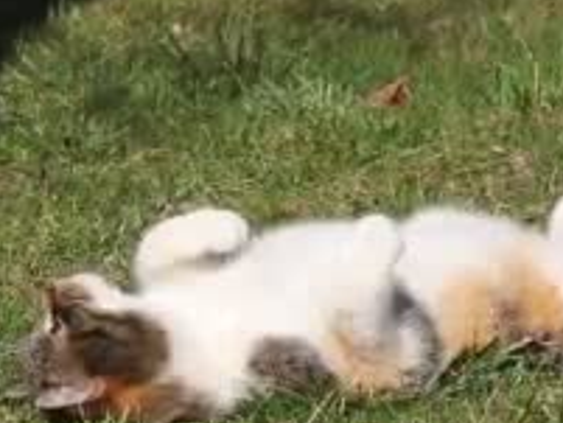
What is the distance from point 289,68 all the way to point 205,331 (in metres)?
2.43

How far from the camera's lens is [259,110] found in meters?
6.12

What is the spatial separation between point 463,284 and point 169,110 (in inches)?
83.7

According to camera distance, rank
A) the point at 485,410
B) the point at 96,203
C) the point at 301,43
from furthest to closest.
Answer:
the point at 301,43
the point at 96,203
the point at 485,410

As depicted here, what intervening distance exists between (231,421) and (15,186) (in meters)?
1.86

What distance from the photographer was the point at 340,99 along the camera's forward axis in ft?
20.2

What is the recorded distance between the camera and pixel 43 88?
21.6 ft

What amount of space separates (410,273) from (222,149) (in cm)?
171

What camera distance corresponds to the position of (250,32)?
700cm

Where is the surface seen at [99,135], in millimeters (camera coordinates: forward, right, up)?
(6101, -497, 207)

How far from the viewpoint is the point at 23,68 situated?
676 cm

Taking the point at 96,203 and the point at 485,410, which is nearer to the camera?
the point at 485,410

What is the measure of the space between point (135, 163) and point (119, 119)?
0.40 meters

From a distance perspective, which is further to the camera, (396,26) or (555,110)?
(396,26)

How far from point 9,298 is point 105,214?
0.64m

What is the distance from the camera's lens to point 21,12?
24.7 feet

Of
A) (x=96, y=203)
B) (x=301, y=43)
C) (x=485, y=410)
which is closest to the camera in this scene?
(x=485, y=410)

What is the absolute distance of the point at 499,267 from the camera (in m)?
4.40

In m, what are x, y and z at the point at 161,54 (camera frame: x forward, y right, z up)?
(6.73, -0.36, 0.47)

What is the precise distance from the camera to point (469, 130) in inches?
236

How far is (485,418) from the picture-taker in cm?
397

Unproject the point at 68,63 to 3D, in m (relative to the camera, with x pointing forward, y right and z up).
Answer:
(6.74, -0.64, 0.45)
